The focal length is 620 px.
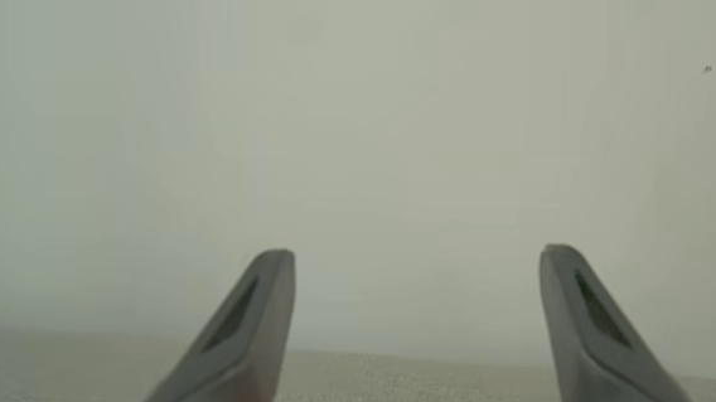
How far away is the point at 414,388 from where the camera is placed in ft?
1.274

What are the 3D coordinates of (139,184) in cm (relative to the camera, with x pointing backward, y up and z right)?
(-56.8, 1.3, -18.8)

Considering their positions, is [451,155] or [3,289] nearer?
[451,155]

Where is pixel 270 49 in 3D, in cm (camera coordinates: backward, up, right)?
(-51.8, 12.1, -6.8)

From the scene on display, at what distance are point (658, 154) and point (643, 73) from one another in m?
0.067

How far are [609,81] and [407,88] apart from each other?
16.1cm

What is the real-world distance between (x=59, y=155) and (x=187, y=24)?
6.53 inches

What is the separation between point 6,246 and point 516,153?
47.1 centimetres

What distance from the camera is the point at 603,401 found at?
0.077 meters

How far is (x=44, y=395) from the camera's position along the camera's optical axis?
1.244 feet

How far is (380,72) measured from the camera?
50.6 cm

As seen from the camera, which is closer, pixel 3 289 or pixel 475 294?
pixel 475 294

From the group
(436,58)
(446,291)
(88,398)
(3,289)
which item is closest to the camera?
(88,398)

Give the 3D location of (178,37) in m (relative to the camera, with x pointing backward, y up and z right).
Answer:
(-0.528, 0.131, -0.142)

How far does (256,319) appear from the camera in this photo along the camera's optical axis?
0.094 metres

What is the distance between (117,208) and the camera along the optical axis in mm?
577

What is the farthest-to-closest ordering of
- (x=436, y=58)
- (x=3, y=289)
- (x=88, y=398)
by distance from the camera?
(x=3, y=289) > (x=436, y=58) > (x=88, y=398)

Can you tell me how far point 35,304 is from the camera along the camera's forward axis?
2.029 feet

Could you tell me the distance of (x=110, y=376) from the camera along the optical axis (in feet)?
1.314

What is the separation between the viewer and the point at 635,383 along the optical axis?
0.075 metres

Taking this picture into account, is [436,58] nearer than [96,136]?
Yes

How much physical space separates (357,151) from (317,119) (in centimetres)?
4.2

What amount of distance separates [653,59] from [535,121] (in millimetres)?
102
